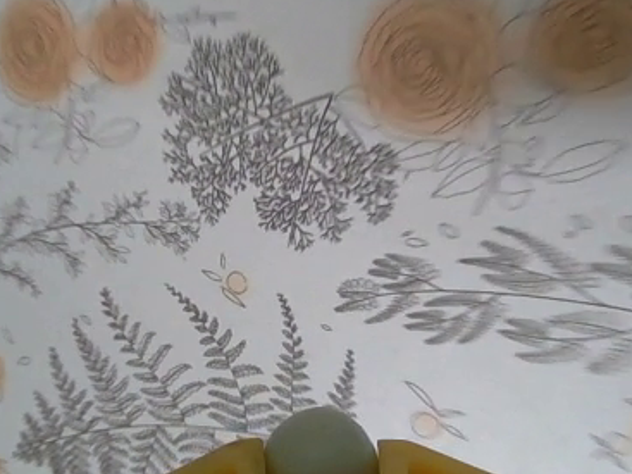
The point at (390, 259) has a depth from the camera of 197mm.
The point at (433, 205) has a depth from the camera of 190mm.
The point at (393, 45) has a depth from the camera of 189mm.
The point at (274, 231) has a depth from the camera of 212mm.
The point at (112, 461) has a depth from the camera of 254mm.
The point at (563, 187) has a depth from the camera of 175mm.
